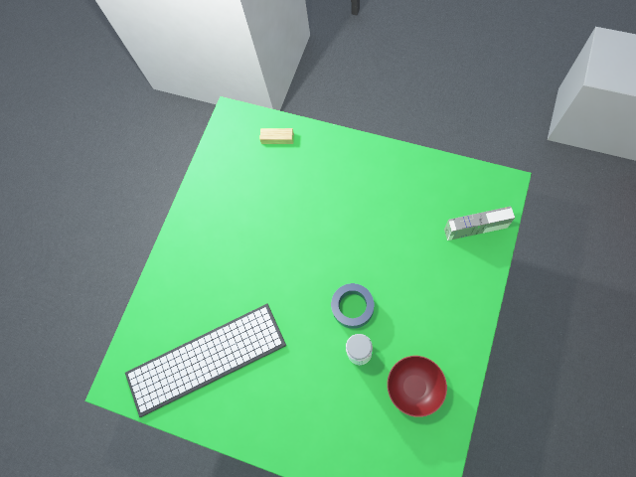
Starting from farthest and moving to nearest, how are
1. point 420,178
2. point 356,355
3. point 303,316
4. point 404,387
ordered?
point 420,178, point 303,316, point 404,387, point 356,355

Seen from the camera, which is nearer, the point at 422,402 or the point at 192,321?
the point at 422,402

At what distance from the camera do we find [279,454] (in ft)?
4.357

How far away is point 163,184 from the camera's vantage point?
2527 millimetres

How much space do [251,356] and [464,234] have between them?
0.677 meters

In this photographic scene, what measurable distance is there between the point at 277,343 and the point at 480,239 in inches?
25.17

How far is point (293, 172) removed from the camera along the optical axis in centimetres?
158.3

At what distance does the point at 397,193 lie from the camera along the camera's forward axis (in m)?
1.532

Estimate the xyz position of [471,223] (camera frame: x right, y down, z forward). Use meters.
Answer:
(0.416, -0.042, 1.397)

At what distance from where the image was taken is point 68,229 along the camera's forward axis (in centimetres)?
249.3

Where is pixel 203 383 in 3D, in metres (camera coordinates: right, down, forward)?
(-0.309, 0.389, 1.389)

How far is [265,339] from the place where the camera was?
55.49 inches

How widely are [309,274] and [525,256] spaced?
1217 mm

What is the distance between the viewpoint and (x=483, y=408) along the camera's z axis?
2075 mm

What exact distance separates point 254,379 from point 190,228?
1.609ft

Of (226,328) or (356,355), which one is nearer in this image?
(356,355)

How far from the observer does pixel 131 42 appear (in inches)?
92.18
